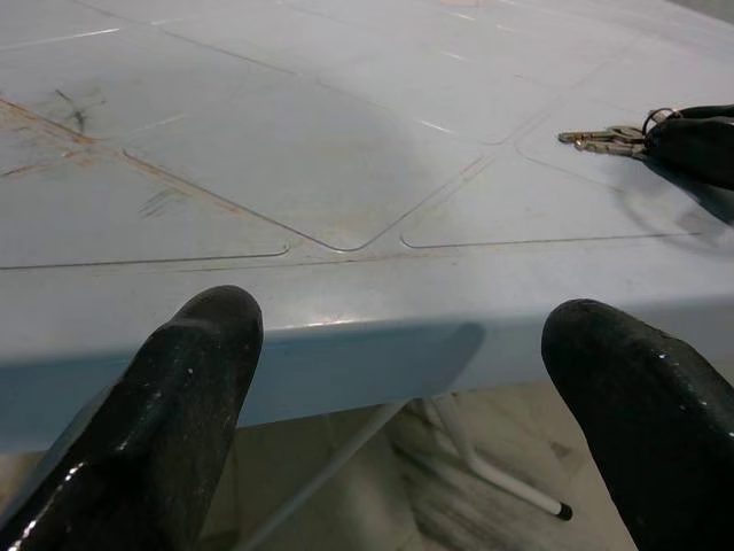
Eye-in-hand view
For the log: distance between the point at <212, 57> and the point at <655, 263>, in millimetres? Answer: About 231 millimetres
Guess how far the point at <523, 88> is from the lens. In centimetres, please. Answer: About 27.5 centimetres
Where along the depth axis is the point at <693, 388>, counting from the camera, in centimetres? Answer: About 6.4 centimetres
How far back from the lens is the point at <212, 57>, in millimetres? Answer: About 246 millimetres
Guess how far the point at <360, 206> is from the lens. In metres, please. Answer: About 0.164 metres
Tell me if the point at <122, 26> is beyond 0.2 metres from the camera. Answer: Yes
